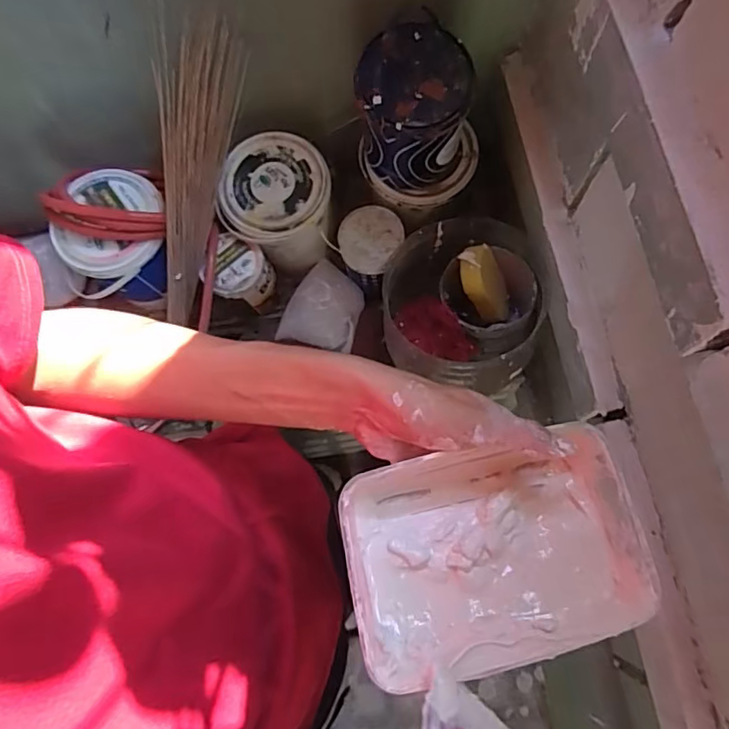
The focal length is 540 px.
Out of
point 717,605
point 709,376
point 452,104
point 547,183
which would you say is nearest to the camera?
point 709,376

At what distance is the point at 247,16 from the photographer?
721 mm

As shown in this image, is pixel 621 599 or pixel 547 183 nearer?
pixel 621 599

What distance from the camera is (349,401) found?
0.332 metres

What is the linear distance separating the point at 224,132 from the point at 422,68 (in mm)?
332

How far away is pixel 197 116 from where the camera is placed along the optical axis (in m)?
0.723

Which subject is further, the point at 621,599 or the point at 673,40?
the point at 673,40

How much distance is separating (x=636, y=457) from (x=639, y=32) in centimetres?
44.9

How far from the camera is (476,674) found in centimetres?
28.4

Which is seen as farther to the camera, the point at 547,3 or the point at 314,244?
the point at 314,244

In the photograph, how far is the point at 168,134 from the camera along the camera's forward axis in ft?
2.467

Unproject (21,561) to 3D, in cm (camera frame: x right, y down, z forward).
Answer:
(-13.1, 7.5, 21.1)

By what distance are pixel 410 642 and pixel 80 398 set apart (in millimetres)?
263

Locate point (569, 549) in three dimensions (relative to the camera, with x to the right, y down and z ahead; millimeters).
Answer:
(128, 115, 335)

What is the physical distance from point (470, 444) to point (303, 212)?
62.2cm

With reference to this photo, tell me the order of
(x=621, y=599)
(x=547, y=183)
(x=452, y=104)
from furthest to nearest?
(x=547, y=183) → (x=452, y=104) → (x=621, y=599)

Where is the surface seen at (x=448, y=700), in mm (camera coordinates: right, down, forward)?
(42, 166, 269)

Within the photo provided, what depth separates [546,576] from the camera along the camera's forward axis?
0.332m

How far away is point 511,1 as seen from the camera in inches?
28.28

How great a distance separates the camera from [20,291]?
12.52 inches

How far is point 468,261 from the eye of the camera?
2.505ft

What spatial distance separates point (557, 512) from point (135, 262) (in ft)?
2.398

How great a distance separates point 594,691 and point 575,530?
2.226 ft
